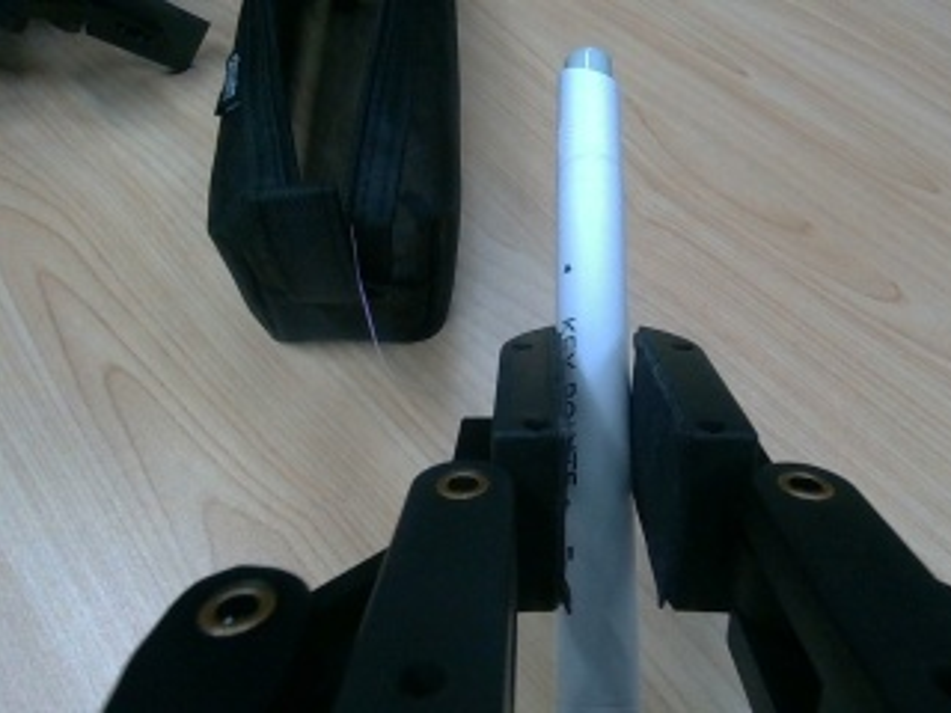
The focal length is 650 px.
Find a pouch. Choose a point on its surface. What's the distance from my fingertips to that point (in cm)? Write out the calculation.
Where the fingertips would meet: pixel (581, 393), depth ≈ 11.2 cm
Pouch: pixel (340, 206), depth ≈ 15.0 cm
Ahead = object depth - fingertip depth = 15.0 - 11.2 = 3.8 cm
Right of the fingertips ≈ -5.3 cm
Down from the fingertips ≈ -4.1 cm
Total distance = sqrt(ahead^2 + right^2 + down^2) = sqrt(3.8^2 + (-5.3)^2 + (-4.1)^2) = 7.7 cm
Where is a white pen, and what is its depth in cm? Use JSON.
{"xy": [598, 622], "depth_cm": 9.0}
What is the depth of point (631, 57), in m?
0.300
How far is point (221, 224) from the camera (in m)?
0.160
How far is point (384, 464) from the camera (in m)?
0.192
